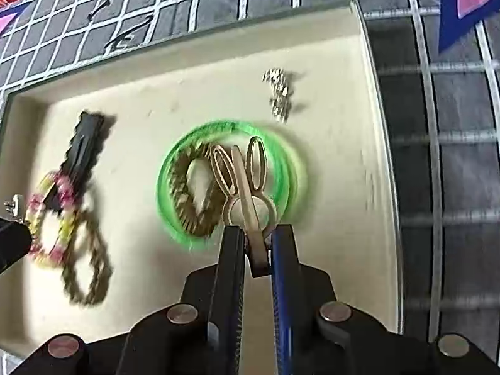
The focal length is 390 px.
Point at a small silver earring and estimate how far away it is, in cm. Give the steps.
Position in the image: (280, 89)
Edge pixels: (272, 68), (287, 118)
Span in the image = √((287 − 272)² + (118 − 68)²) = 52 px
Actual span ≈ 3.2 cm
Depth = focal length × actual span ÷ span in the image = 390 × 3.2 ÷ 52 = 24.0 cm
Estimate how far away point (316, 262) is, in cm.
19.2
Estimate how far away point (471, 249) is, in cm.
16.8
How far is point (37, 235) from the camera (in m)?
0.263
